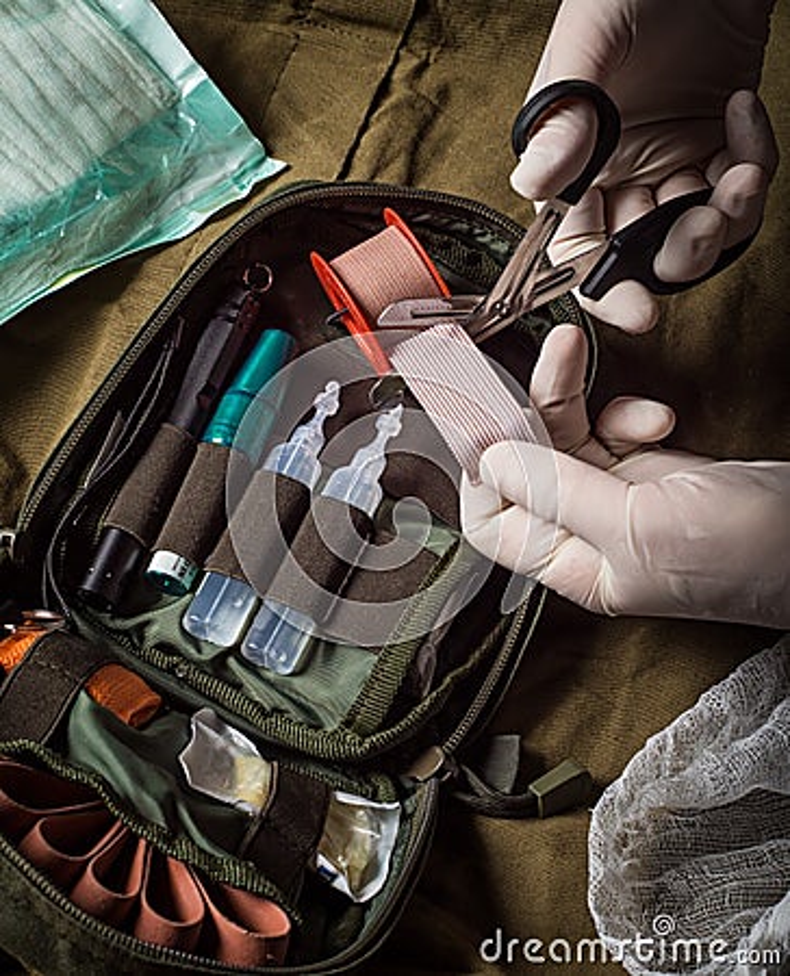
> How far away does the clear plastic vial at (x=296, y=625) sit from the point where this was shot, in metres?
From where the picture was taken, the clear plastic vial at (x=296, y=625) is about 0.741 metres away.
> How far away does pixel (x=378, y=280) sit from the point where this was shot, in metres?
From where the picture was taken, pixel (x=378, y=280) is about 0.759 metres away.
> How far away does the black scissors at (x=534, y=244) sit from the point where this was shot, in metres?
From where the picture was taken, the black scissors at (x=534, y=244) is about 0.733 metres away.
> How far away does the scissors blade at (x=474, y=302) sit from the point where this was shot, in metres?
From where the picture was taken, the scissors blade at (x=474, y=302) is about 0.764 metres away.
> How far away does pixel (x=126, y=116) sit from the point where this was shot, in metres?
From where the picture was taken, pixel (x=126, y=116) is about 0.828 metres away.
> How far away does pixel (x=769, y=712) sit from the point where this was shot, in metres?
From where the picture was taken, pixel (x=769, y=712) is about 0.738 metres away.
